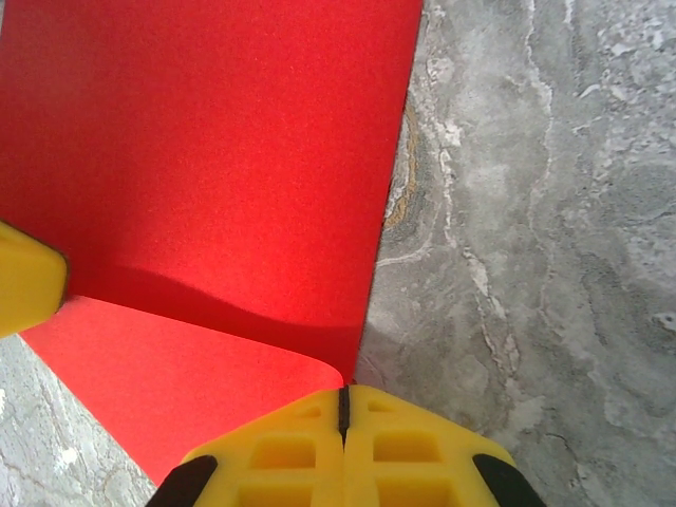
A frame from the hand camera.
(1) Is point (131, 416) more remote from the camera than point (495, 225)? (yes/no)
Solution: yes
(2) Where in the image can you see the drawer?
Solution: I can't spot any drawer.
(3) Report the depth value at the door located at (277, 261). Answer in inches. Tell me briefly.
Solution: No door in view, so I can't say.
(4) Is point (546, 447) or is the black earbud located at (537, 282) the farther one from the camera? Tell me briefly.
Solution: There isn't a black earbud in this view.
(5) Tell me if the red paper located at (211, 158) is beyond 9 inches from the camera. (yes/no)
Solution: no
